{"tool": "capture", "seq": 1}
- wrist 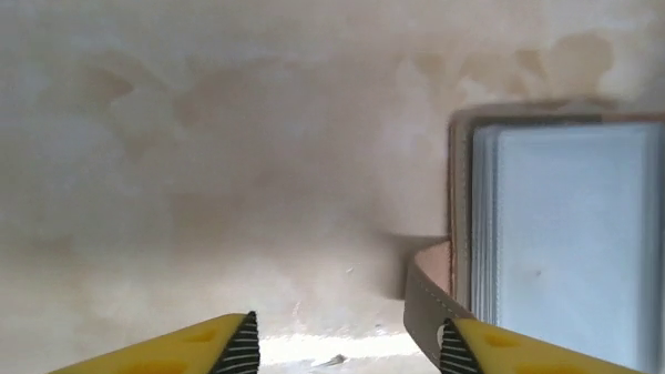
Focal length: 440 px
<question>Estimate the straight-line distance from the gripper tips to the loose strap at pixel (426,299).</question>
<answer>approximately 1.3 inches</answer>
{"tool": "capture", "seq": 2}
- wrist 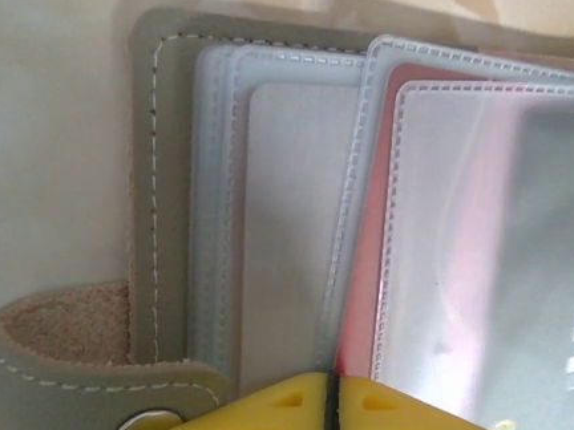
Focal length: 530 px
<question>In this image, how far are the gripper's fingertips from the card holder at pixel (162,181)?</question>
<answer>approximately 1.9 inches</answer>
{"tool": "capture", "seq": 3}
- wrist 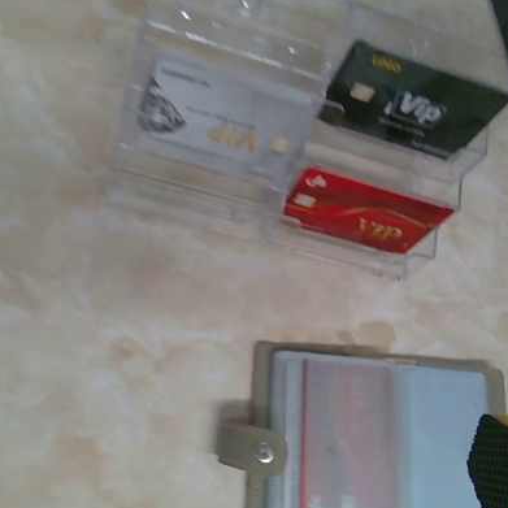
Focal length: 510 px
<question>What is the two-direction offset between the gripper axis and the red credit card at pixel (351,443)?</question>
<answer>right by 2.8 inches; down by 5.7 inches</answer>
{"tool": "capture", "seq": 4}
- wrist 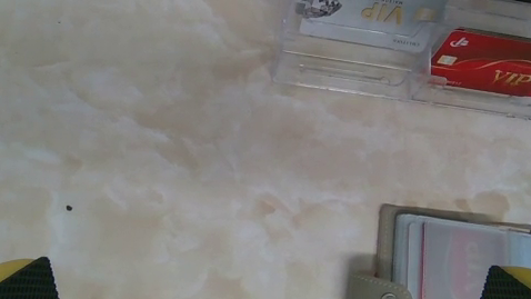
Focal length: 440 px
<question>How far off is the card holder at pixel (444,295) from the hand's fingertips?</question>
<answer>approximately 8.3 inches</answer>
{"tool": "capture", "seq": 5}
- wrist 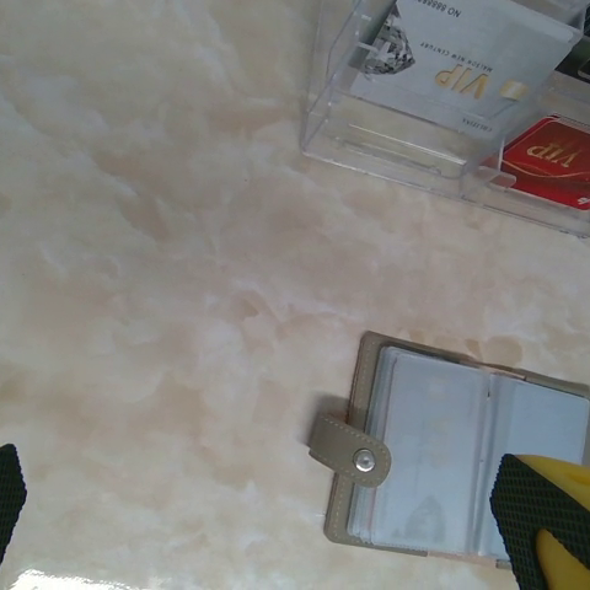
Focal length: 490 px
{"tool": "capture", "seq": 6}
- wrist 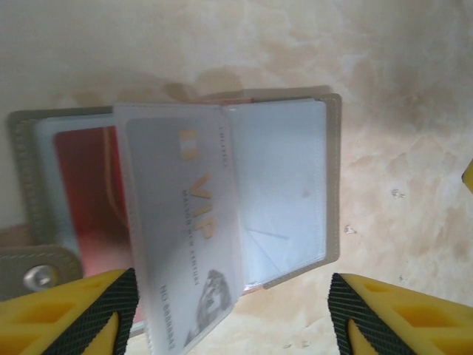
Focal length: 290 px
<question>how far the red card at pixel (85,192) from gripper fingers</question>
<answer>approximately 2.7 inches</answer>
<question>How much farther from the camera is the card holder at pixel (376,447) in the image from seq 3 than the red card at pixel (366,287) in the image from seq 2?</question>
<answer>7.6 inches</answer>
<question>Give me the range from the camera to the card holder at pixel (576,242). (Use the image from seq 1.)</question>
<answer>approximately 5.7 inches</answer>
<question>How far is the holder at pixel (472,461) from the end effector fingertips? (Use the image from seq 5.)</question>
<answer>approximately 8.0 inches</answer>
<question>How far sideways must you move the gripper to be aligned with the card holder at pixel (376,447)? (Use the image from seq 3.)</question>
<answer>right by 3.4 inches</answer>
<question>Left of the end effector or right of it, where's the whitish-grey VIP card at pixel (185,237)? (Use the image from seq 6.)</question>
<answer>left</answer>
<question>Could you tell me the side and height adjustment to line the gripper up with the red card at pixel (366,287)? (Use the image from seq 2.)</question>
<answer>right by 0.2 inches; up by 0.8 inches</answer>
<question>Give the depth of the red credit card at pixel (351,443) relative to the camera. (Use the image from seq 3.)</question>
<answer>approximately 11.0 inches</answer>
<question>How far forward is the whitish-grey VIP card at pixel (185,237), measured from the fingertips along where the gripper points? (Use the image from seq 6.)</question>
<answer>approximately 1.0 inches</answer>
